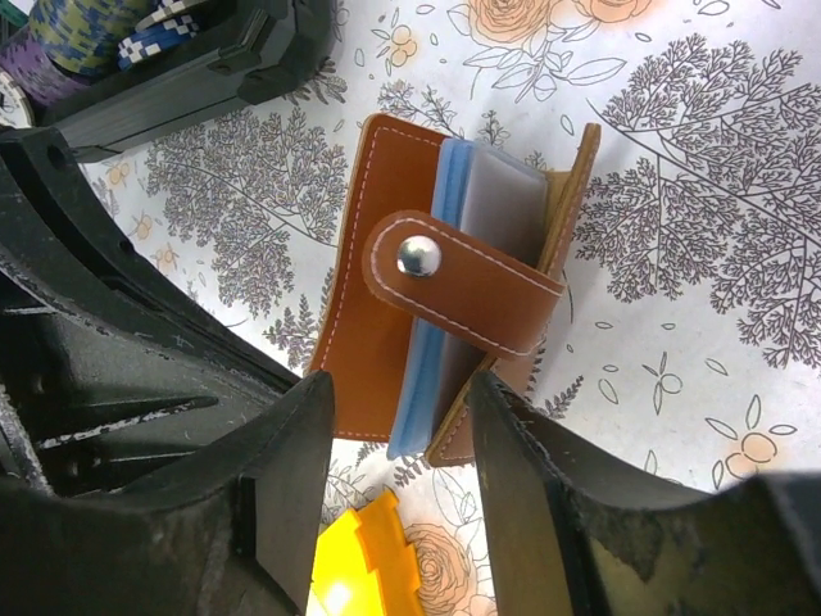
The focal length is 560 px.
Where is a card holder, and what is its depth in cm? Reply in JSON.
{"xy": [488, 298], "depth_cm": 13.8}
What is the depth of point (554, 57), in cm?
20.8
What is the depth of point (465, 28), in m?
0.227
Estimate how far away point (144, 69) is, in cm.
25.1
